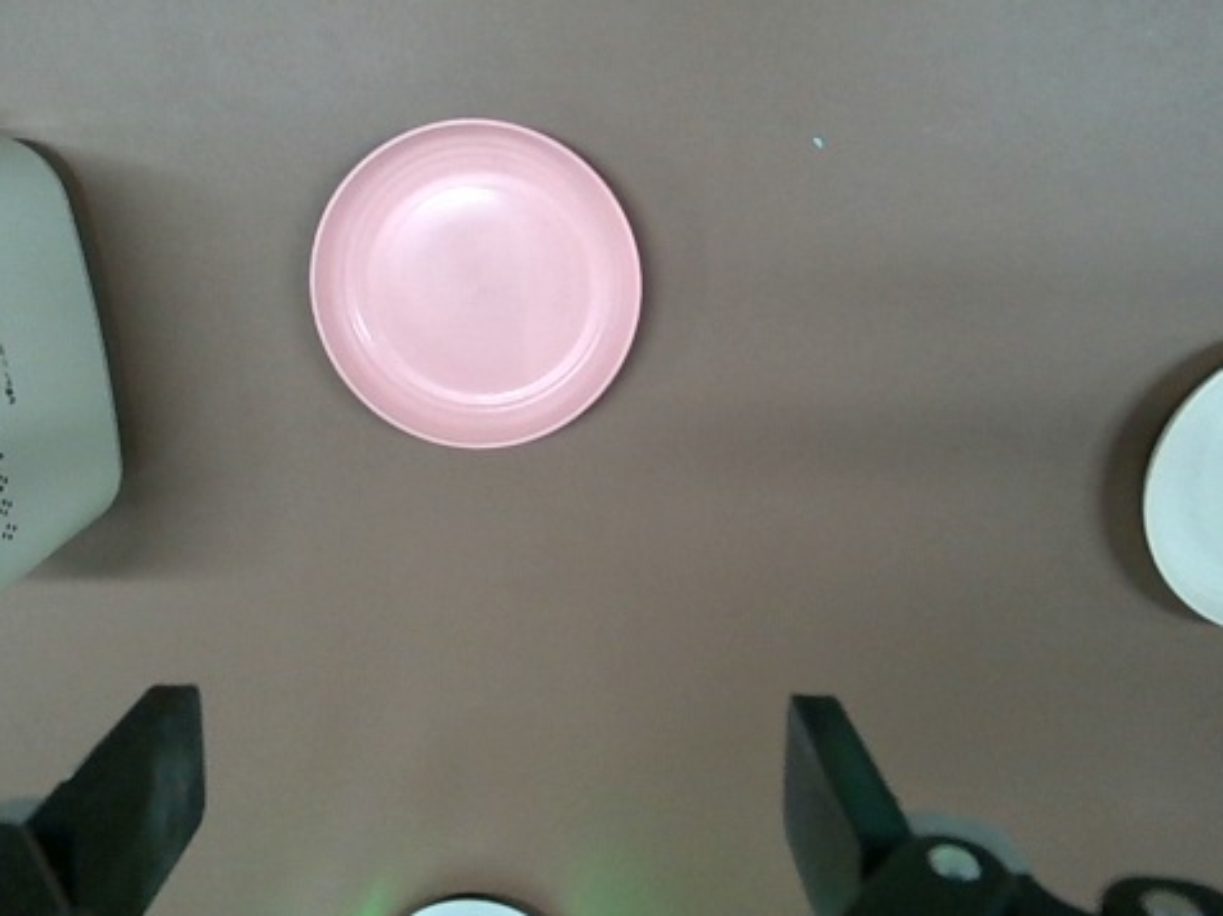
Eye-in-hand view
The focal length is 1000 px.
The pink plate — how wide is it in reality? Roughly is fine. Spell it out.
twenty centimetres
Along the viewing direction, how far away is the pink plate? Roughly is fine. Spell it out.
sixty-one centimetres
